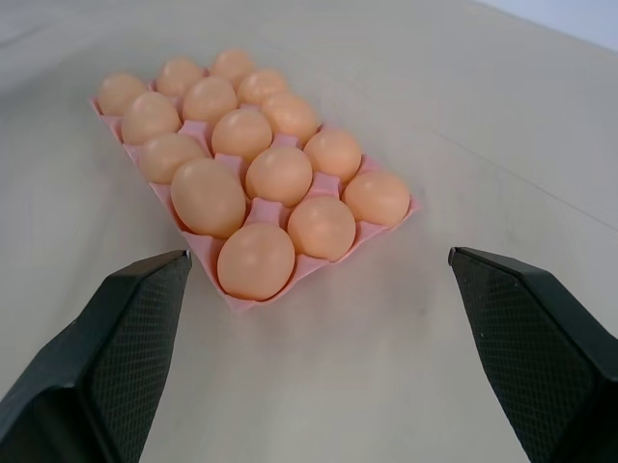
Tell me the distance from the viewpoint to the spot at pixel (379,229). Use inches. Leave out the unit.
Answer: 9.2
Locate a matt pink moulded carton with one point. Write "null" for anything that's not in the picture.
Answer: (307,265)
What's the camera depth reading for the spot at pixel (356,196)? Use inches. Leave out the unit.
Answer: 9.5
